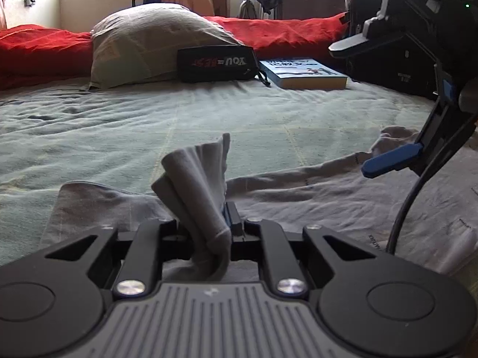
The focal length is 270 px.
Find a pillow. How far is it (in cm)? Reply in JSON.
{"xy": [137, 42], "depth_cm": 67.5}
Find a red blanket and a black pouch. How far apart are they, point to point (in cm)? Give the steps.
Red blanket: pixel (22, 56), depth ≈ 70.4 cm
Black pouch: pixel (209, 62), depth ≈ 66.1 cm
Gap in the image plane ≈ 62.3 cm
Depth gap = 70.4 − 66.1 = 4.3 cm
Straight-line distance = √(gap in the image plane² + depth gap²) = √(62.3² + 4.3²) = 62.4 cm
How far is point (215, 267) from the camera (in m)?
0.10
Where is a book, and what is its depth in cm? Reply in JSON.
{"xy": [304, 74], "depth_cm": 64.0}
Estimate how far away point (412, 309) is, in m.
0.04
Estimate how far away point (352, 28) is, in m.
0.72
